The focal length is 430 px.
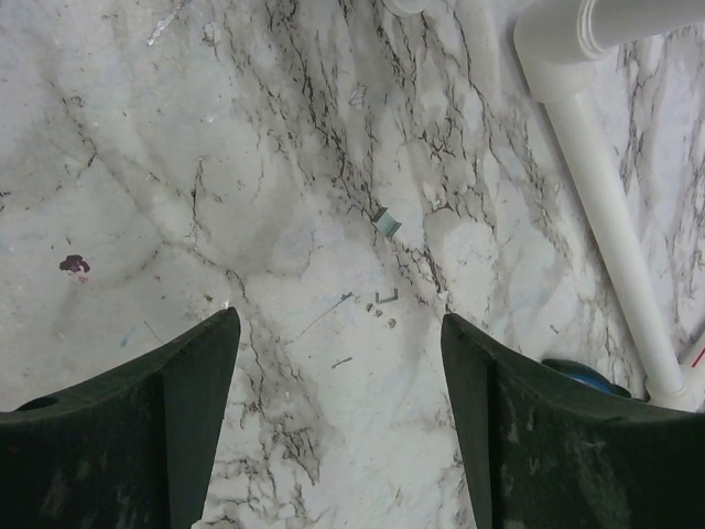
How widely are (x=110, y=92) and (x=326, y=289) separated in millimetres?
125

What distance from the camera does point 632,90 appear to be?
0.982ft

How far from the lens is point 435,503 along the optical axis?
0.985 ft

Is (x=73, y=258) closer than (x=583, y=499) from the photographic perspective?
No

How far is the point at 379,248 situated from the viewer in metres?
0.23

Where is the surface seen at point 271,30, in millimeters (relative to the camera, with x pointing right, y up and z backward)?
(-36, 100, -180)

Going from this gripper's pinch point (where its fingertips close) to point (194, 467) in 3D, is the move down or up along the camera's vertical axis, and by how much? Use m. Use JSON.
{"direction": "down", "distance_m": 0.032}

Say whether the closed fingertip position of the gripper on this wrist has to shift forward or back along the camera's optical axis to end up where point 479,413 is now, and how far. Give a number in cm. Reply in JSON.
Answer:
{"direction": "back", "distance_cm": 4.4}

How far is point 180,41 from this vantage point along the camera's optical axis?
0.17 metres

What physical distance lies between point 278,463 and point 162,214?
0.14 m

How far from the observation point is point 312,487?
0.25 meters

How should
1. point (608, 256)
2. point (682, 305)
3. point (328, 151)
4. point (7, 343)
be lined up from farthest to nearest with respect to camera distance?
point (682, 305) → point (608, 256) → point (328, 151) → point (7, 343)

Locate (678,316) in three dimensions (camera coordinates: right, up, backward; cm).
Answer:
(30.6, -4.7, -40.5)

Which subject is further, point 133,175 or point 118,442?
point 133,175

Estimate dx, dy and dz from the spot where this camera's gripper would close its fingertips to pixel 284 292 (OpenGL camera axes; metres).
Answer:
(-0.029, 0.007, -0.061)

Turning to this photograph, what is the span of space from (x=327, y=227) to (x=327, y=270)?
22mm

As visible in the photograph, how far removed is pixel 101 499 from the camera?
0.07 m

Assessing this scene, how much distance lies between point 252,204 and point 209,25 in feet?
0.24

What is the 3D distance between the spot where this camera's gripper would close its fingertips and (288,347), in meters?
0.08

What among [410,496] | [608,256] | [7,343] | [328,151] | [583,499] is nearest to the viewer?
[583,499]

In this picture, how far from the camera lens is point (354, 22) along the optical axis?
0.644 ft

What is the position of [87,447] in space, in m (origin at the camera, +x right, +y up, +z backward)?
(-0.042, -0.028, -0.067)

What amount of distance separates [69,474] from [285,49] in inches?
6.88

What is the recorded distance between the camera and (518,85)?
0.25 meters

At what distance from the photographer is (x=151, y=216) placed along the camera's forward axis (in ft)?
0.57

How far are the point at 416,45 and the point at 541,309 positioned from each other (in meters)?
0.20
